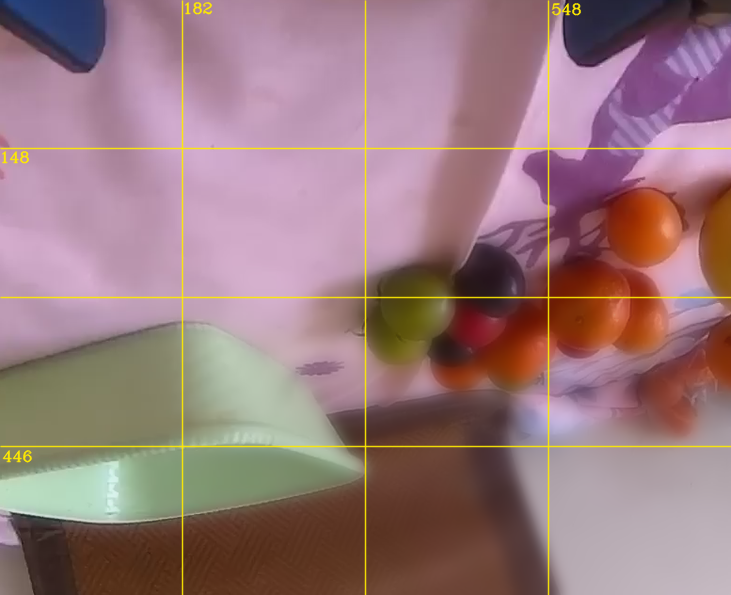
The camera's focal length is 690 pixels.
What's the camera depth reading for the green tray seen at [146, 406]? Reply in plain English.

The estimated depth of the green tray seen at [146, 406] from the camera is 24.6 centimeters.

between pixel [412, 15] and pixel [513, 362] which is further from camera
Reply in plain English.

For pixel [412, 15] versus pixel [513, 362], the deeper object is pixel [513, 362].

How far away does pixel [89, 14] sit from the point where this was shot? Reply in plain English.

As far as I can tell, pixel [89, 14] is 12.1 centimeters from the camera.

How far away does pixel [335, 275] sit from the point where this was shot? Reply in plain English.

The distance from the camera to pixel [335, 275] is 26.3 centimeters.

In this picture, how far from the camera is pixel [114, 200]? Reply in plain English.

The photo places pixel [114, 200] at a depth of 19.3 centimeters.

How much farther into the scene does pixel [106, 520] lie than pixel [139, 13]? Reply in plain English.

Subtracting the depth of pixel [139, 13] from that of pixel [106, 520] gives 24.9 centimeters.

